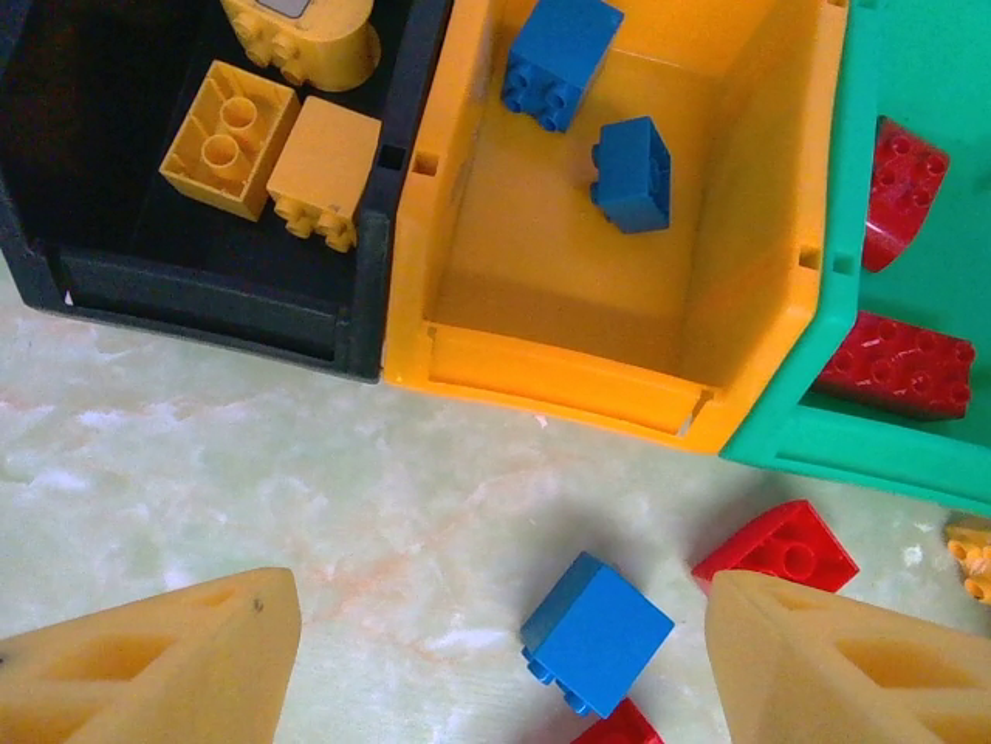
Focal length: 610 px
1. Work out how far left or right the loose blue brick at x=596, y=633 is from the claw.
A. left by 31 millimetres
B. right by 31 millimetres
B
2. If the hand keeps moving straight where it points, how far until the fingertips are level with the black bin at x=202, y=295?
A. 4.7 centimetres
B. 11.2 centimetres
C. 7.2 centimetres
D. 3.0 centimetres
B
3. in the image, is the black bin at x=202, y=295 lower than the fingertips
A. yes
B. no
B
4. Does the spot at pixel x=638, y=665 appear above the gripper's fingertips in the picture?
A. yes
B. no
B
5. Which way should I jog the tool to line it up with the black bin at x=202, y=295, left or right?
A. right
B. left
B
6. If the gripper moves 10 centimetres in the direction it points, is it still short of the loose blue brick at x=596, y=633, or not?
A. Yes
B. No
B
